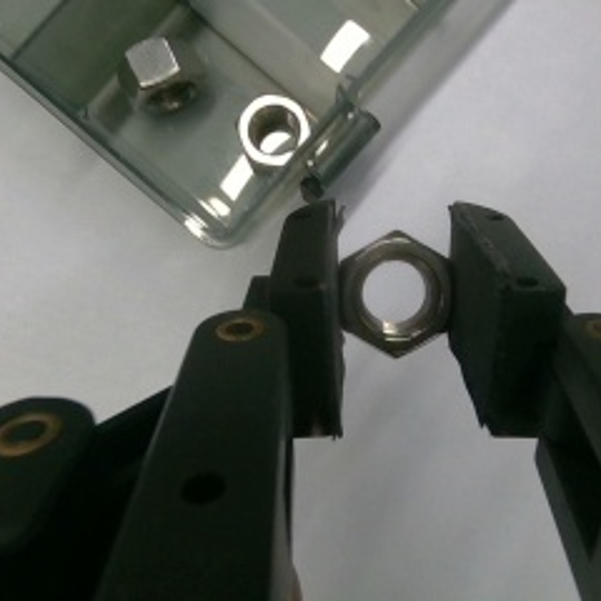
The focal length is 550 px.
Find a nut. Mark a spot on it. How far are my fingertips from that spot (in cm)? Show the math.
Where the fingertips would meet: pixel (387, 277), depth ≈ 10.8 cm
Nut: pixel (161, 73), depth ≈ 14.8 cm
Forward = object depth - fingertip depth = 14.8 - 10.8 = 4.0 cm
Right of the fingertips ≈ -6.0 cm
Down from the fingertips ≈ -5.7 cm
Straight-line distance = sqrt(forward^2 + right^2 + down^2) = sqrt(4.0^2 + (-6.0)^2 + (-5.7)^2) = 9.2 cm
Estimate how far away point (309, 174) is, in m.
0.141
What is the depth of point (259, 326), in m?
0.081
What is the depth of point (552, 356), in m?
0.086
